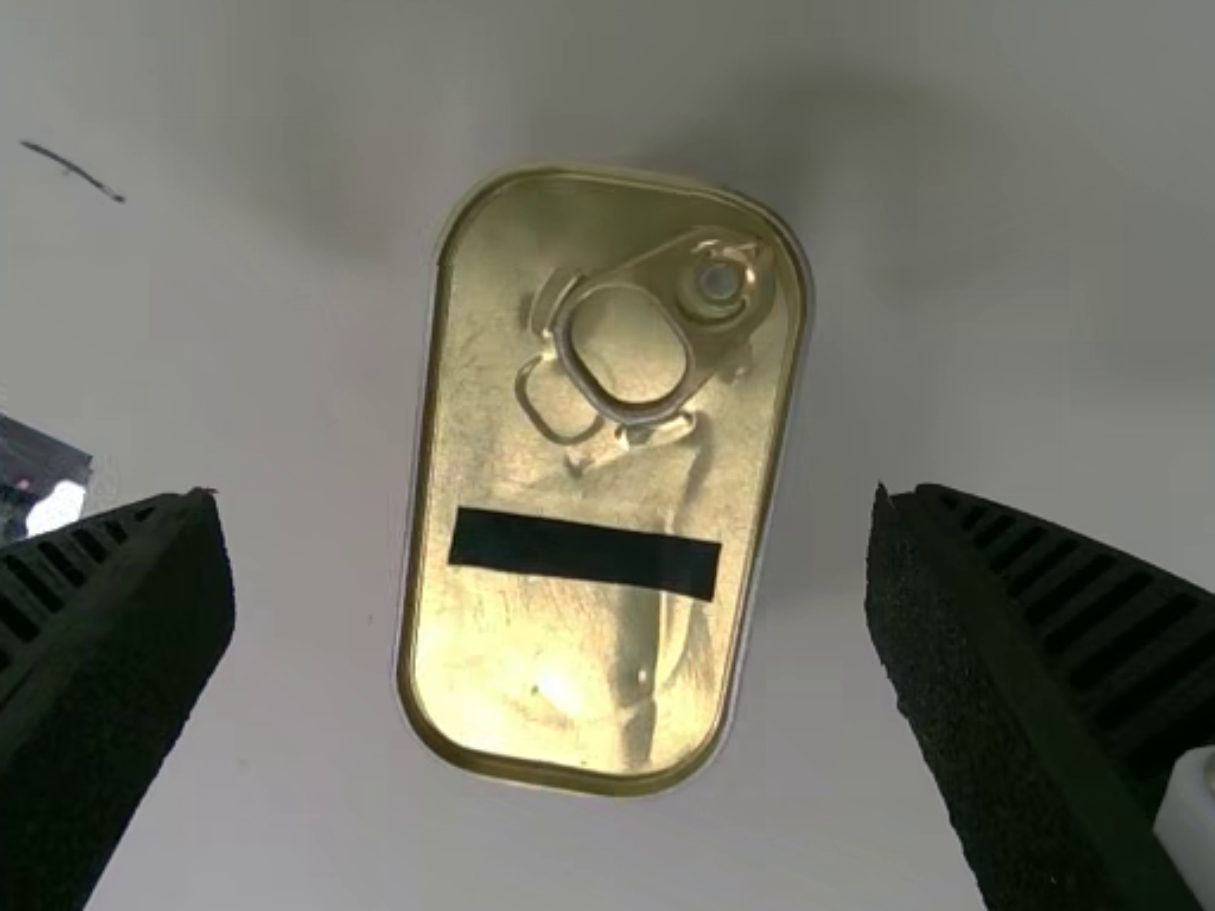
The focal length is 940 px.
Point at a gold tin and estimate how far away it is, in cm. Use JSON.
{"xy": [663, 482], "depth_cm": 15.2}
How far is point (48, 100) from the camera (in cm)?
18.5
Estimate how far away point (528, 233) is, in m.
0.148
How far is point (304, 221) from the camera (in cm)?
18.9
